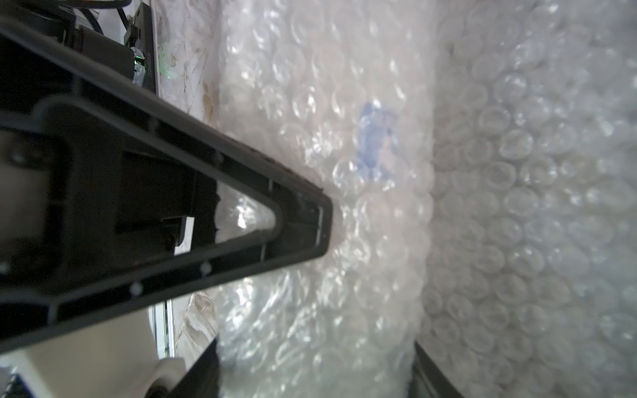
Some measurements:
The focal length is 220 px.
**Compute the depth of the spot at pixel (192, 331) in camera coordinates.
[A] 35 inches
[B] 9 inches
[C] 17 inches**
[B]

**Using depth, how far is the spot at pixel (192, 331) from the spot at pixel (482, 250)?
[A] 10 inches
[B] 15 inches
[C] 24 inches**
[A]

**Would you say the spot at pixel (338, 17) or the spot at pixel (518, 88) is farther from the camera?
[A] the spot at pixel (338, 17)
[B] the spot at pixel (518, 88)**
[B]

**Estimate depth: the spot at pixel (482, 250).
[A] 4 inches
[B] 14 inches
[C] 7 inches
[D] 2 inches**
[A]

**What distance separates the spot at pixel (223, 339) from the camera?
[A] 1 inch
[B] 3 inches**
[B]

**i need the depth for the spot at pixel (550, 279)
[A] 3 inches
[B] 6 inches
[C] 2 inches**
[A]

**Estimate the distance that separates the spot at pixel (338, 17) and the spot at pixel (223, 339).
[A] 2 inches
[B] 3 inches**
[B]

